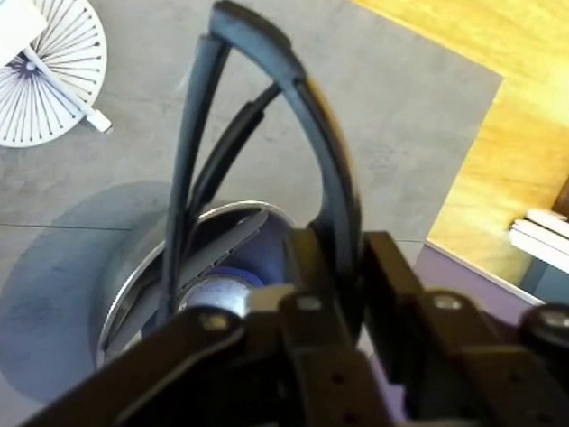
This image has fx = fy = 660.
estimated depth of the shades at [329, 145] (cm): 14.1
estimated depth of the point at [565, 329] (cm): 12.2
estimated depth of the point at [62, 205] (cm): 45.0
estimated depth of the point at [334, 74] (cm): 59.1
estimated depth of the point at [432, 95] (cm): 72.1
estimated depth of the point at [551, 118] (cm): 322.4
